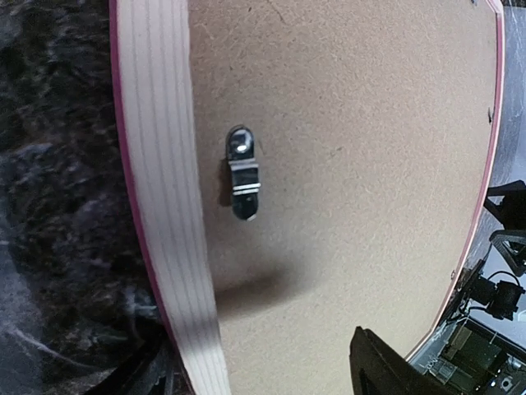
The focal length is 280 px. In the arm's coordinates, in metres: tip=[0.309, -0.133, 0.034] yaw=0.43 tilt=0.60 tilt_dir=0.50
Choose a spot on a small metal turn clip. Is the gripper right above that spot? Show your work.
Small metal turn clip: pixel (243, 166)
Going straight down, the gripper lands at: (237, 320)
Gap right in the picture ≈ 0.005 m
Gap up in the picture ≈ 0.063 m
Picture right, in the arm's axes = (cos(yaw), sin(yaw)) = (cos(0.43), sin(0.43)) = (0.909, 0.417)
Picture up, in the arm's axes = (-sin(yaw), cos(yaw)) = (-0.417, 0.909)
Move = gap right * picture right + gap up * picture up = 0.005 * (0.909, 0.417) + 0.063 * (-0.417, 0.909) = (-0.022, 0.059) m
New position = tip + move = (0.309, -0.133) + (-0.022, 0.059) = (0.287, -0.074) m
Distance to move = sqrt((-0.022)^2 + 0.059^2) = 0.063 m
Lined up (within 0.02 m)? 0.063 >= 0.02, so no
